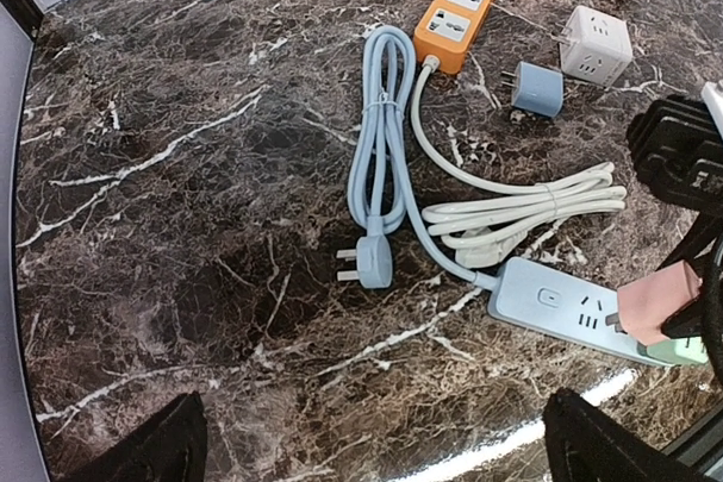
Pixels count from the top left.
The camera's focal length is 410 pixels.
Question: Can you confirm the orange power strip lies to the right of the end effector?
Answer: Yes

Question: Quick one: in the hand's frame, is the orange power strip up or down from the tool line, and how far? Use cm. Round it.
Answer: Up by 9 cm

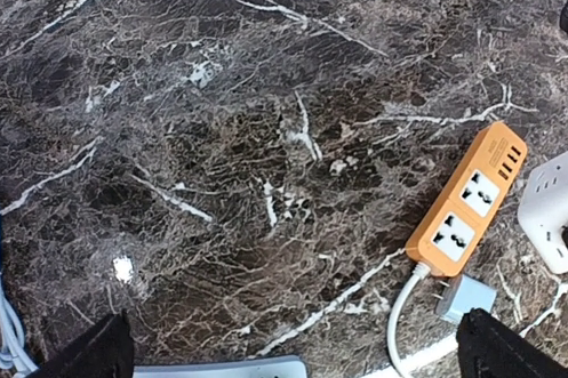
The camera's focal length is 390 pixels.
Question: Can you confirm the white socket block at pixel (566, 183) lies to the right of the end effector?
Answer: Yes

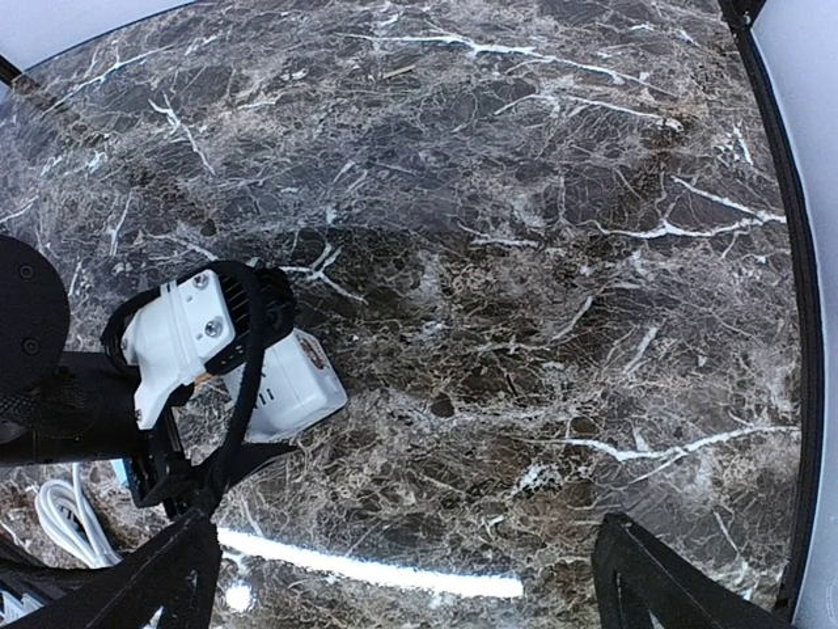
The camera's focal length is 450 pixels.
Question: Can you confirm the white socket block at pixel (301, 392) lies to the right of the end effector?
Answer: No

